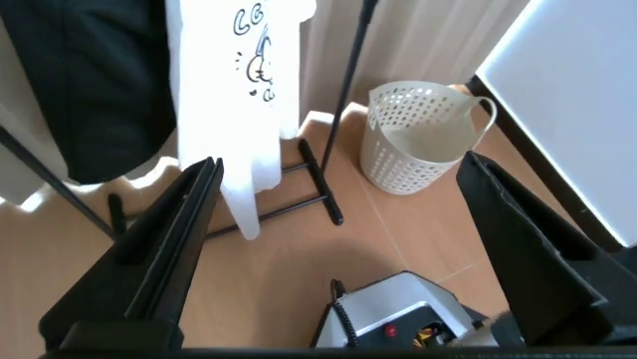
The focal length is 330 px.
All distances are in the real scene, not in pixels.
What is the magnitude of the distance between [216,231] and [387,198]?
68.9cm

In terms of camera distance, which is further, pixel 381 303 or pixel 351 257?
pixel 351 257

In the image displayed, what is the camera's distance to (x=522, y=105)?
142.2cm

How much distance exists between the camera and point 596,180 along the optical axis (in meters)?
1.211

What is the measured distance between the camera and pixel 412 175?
1136 millimetres

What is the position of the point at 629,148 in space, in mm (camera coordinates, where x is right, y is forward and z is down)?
(1082, 1090, -108)

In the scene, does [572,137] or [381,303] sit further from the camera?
[572,137]

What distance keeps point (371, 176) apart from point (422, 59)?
0.542 metres

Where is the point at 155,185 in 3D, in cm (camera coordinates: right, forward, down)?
(-60.0, 119.9, 2.4)

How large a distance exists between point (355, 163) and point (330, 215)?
285 millimetres

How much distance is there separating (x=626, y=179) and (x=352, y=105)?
105.1 cm

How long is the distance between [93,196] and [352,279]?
0.995 meters

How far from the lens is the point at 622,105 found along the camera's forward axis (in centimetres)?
107.3

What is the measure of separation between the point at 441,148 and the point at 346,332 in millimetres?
811

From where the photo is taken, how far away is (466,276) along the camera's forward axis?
1215mm

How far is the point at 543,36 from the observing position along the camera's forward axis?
126.3cm

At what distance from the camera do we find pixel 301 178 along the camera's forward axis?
133.1cm

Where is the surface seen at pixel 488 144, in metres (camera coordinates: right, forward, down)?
(0.815, 1.505, -0.168)

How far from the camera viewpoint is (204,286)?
1108 mm

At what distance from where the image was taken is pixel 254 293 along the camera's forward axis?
111.2 centimetres
